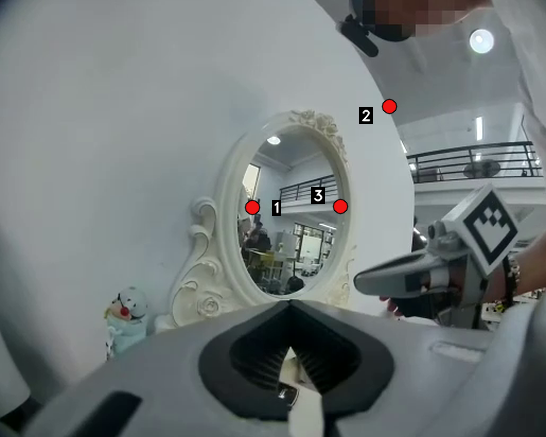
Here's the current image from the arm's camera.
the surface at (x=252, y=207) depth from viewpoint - 17.3 inches
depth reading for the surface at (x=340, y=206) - 25.6 inches
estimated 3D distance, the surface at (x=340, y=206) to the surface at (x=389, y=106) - 181.2 inches
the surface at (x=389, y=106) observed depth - 120.3 inches
